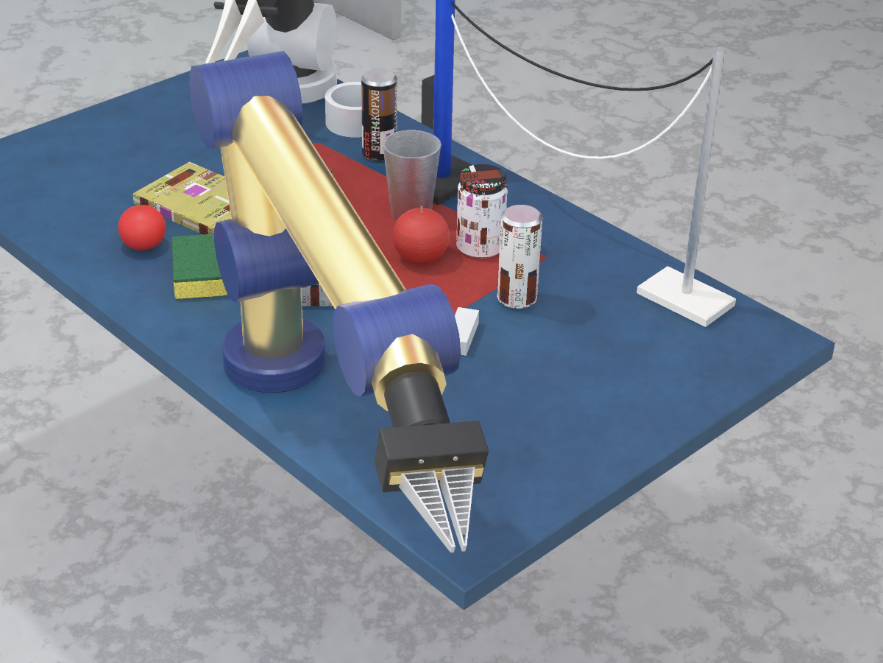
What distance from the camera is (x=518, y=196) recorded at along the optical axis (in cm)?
225.7

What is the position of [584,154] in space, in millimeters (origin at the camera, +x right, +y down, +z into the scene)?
(358, -443, 3834)

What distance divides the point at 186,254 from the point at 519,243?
45.2cm

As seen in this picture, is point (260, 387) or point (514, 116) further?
point (514, 116)

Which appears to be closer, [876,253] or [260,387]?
[260,387]

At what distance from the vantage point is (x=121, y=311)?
200.1 centimetres

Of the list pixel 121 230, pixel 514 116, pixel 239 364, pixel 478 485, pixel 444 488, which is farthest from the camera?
pixel 514 116

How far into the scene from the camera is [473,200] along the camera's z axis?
6.760 ft

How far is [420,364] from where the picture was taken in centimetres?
152.5

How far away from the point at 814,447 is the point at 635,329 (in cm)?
106.8

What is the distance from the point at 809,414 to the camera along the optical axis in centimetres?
300.9

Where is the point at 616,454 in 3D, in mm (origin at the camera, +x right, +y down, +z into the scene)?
(204, 144, 1786)

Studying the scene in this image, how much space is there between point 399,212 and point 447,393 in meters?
0.40

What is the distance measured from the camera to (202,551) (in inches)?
104.99

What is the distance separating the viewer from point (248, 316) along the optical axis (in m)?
1.84

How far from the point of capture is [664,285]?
2047mm

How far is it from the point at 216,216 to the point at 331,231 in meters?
0.58
